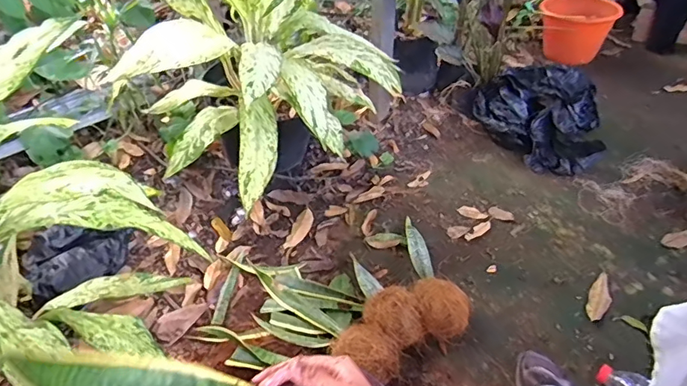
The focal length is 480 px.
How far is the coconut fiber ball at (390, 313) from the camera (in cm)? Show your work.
Edge pixels: (367, 299), (423, 339)
True size: about 13.5 cm
Size in the image = sqrt((423 - 367)^2 + (339 - 299)^2) = 69 px
Depth = focal length * true size / size in the image = 480 * 13.5 / 69 = 93.9 cm
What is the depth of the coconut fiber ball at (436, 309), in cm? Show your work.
Edge pixels: (431, 277), (455, 337)
True size: about 13.2 cm
Size in the image = sqrt((455 - 431)^2 + (337 - 277)^2) = 65 px
Depth = focal length * true size / size in the image = 480 * 13.2 / 65 = 97.5 cm
